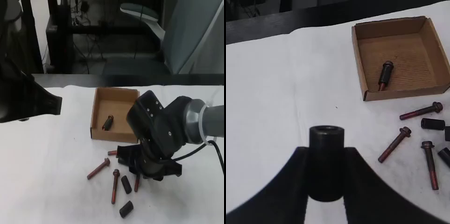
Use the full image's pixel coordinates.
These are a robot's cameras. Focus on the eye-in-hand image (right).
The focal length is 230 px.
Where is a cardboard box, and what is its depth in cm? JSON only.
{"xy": [406, 93], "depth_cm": 41.1}
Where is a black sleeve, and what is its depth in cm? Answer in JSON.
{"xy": [326, 140], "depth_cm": 10.6}
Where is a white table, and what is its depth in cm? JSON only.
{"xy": [243, 93], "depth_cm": 44.4}
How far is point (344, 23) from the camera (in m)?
0.51
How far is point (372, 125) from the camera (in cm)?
40.4
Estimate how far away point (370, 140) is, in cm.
39.2
